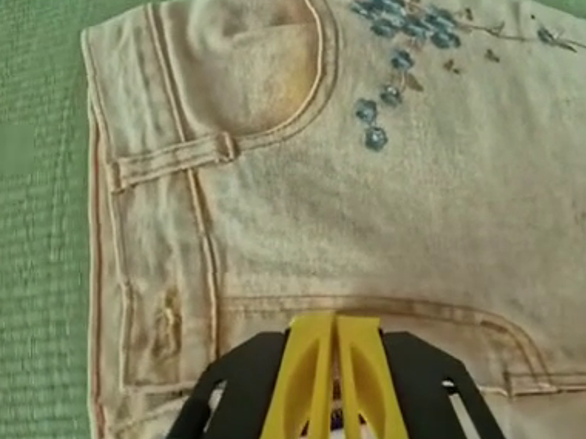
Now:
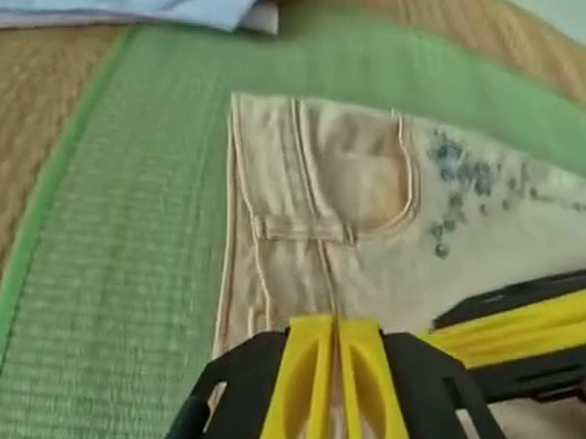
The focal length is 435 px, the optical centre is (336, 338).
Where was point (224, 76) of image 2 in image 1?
[91, 2]
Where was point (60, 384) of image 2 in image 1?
out of view
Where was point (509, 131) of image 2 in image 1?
out of view
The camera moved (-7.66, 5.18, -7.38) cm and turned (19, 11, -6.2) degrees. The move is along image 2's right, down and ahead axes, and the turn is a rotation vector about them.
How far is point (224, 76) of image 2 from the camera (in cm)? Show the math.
Match in image 1: (91, 2)
Lens distortion: too large to triangulate
Depth ≈ 27.9 cm
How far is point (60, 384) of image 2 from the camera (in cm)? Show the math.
Match in image 1: out of view, so can't triangulate
Depth ≈ 17.1 cm
